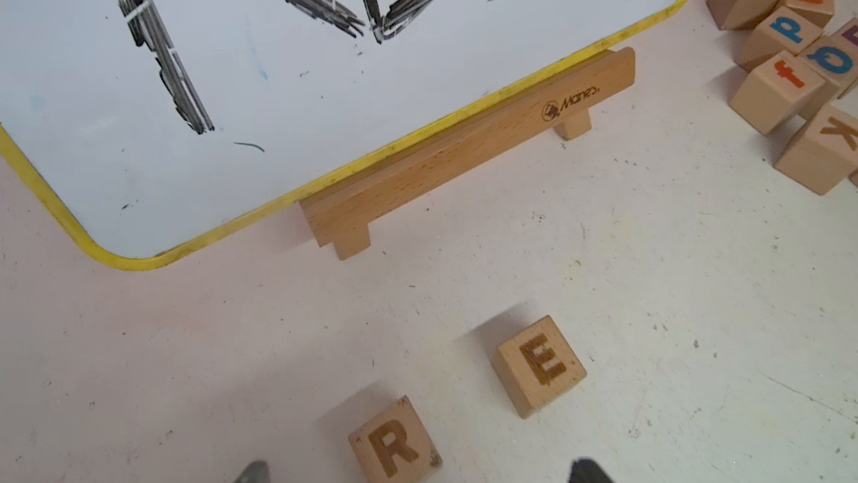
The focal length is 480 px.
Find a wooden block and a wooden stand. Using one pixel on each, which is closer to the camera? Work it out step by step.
Wooden block: at (390, 444), depth ≈ 19.8 cm
Wooden stand: at (395, 181), depth ≈ 22.6 cm
Depths: 19.8 < 22.6
Answer: wooden block
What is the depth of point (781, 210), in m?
0.272
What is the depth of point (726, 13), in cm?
32.9
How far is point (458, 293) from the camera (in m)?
0.257
